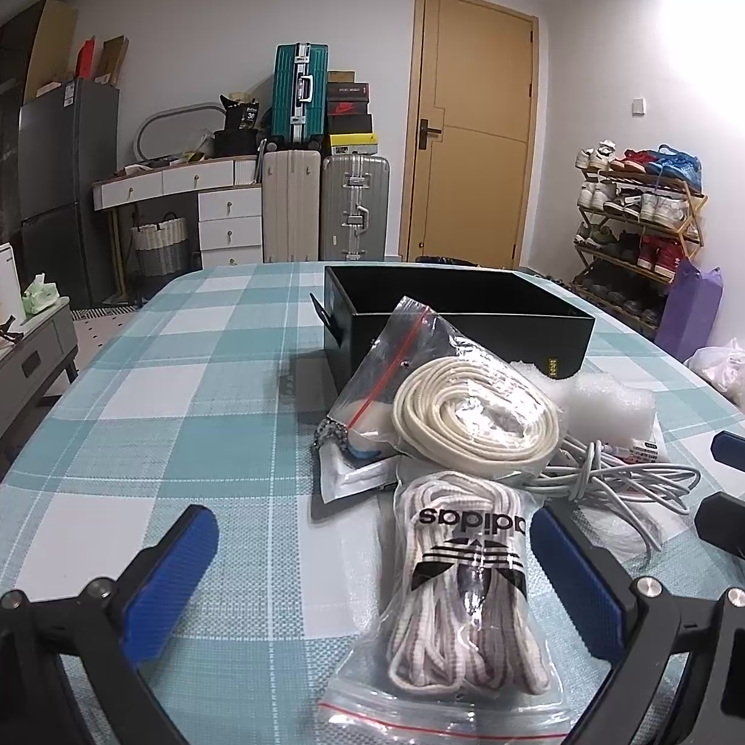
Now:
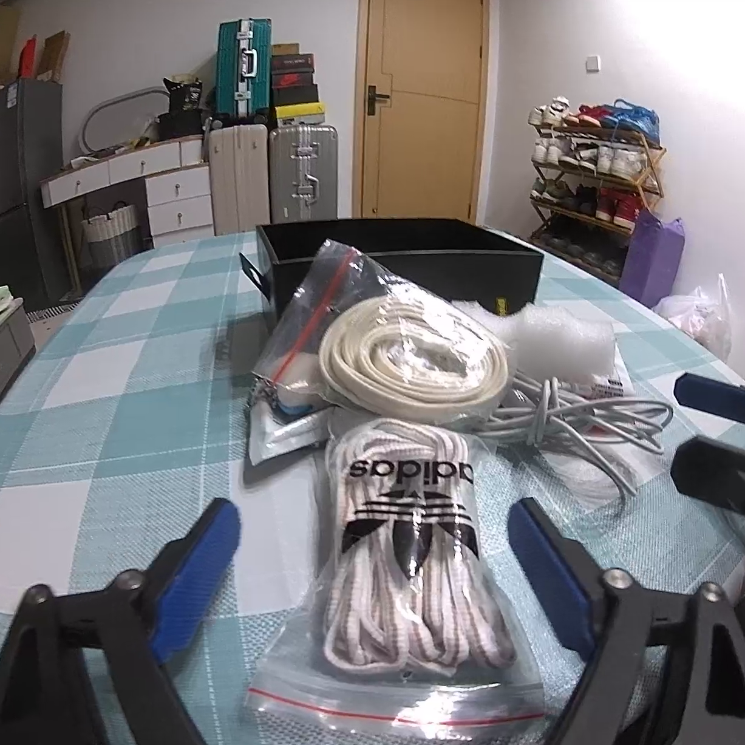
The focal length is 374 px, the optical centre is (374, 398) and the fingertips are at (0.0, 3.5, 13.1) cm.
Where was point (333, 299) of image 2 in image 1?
[407, 354]
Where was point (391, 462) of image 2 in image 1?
[456, 512]
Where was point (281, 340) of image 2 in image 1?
[356, 388]
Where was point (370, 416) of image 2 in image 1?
[435, 467]
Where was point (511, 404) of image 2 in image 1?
[558, 462]
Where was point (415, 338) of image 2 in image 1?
[480, 399]
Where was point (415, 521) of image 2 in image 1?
[479, 566]
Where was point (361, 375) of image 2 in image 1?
[432, 430]
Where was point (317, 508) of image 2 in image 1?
[380, 546]
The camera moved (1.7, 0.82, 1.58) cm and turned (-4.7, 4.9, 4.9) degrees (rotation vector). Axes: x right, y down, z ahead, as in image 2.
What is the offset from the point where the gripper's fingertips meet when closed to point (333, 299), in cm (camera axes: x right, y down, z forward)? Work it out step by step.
Same point in image 1: (407, 354)
Lens distortion: small
With the camera's turn undone = (407, 354) rotated by (4.7, -4.9, -4.9) degrees = (370, 321)
Parallax in x = 370 - 333 = 37 px
Pixels from centre = 370 - 374 = -4 px
Depth = (focal length * move right - pixels from centre * move ahead) / parallax = (374 * 1.7 - (-4) * 1.58) / 37 = (635.8 - (-6.32)) / 37 = 642.12 / 37 = 17.4 cm
Right of the camera ≈ -2.0 cm
Down from the camera ≈ -4.8 cm
From the fingertips = (right, down, depth) - fingertips = (-2.0, -4.8, 17.4) - (0.0, 3.5, 13.1) = (-2.0, -8.3, 4.3) cm
Would closing now pinch that exact spot? no
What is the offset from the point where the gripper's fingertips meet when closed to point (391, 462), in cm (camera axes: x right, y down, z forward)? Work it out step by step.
Same point in image 1: (456, 512)
Lens distortion: too large to triangulate
Estimated depth ≈ 12.7 cm
Right of the camera = (x - centre x) * depth / focal length = (391 - 374) * 12.7 / 374 = 0.6 cm
Down from the camera = (y - centre y) * depth / focal length = (462 - 398) * 12.7 / 374 = 2.2 cm
From the fingertips = (right, down, depth) - fingertips = (0.6, 2.2, 12.7) - (0.0, 3.5, 13.1) = (0.6, -1.3, -0.4) cm
Would closing now pinch that exact spot? maybe
